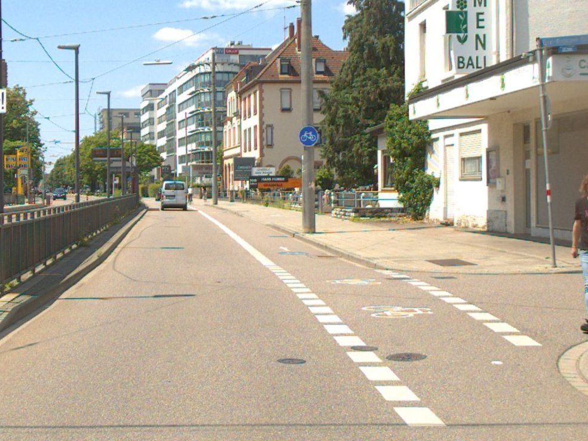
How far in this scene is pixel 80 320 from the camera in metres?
10.6

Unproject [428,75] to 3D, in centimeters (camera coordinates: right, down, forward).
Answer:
(457, -471, 3325)

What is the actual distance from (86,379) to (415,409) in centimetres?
254

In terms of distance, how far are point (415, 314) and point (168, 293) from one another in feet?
12.1

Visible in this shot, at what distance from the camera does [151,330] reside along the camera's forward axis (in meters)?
10.0

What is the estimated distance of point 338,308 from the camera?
11745mm

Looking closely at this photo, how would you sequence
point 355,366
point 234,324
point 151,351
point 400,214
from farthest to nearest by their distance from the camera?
point 400,214
point 234,324
point 151,351
point 355,366

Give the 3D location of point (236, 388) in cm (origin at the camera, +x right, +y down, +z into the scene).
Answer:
(-44, 120, 725)

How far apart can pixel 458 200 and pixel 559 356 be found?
21633 mm

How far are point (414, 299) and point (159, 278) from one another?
471 centimetres

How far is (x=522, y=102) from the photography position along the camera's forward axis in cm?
2298

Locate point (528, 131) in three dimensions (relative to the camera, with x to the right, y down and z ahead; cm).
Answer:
(605, -221, 2566)

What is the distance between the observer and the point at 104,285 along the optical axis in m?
14.5

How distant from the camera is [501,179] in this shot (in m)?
26.1

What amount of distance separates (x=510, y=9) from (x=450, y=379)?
19.5 metres

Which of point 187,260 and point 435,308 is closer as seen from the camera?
point 435,308

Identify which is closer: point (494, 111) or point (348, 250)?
point (348, 250)

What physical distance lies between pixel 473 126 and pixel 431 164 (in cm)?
484

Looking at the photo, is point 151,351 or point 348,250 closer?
point 151,351

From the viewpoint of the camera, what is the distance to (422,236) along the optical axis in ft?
86.6

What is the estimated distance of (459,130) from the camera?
29968 mm

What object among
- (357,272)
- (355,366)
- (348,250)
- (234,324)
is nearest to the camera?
(355,366)

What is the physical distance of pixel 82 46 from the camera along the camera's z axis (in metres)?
23.5
